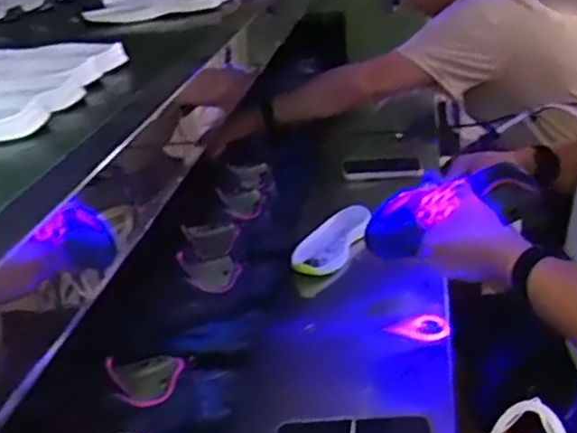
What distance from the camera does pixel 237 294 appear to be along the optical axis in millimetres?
1078

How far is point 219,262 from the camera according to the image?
1.074 m

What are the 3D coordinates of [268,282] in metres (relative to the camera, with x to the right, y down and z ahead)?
(-0.030, 0.100, 1.090)

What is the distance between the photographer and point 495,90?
1354mm

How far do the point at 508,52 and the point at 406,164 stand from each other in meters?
0.272

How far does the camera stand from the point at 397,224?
2.914 ft

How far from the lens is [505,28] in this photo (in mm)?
1208

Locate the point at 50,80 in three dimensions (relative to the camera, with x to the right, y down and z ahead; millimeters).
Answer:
(-261, -149, 813)

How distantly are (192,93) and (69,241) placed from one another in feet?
1.731

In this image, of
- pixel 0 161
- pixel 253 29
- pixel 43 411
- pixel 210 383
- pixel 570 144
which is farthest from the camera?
pixel 253 29

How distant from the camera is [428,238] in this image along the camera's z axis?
83.3 centimetres

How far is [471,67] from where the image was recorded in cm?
134.4

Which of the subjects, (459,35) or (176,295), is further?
(459,35)

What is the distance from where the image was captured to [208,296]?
1.028 m

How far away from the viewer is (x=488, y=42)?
1.257m

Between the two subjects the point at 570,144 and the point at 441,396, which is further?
the point at 570,144

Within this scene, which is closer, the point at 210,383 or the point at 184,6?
the point at 210,383

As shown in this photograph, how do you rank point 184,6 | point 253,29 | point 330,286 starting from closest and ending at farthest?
point 330,286
point 184,6
point 253,29

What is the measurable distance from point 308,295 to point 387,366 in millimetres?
157

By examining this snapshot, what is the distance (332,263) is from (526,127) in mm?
572

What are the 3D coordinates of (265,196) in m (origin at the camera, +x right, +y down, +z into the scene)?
(-0.040, -0.035, 1.285)

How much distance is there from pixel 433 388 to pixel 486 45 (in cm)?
62.8

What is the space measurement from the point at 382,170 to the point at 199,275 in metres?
0.490
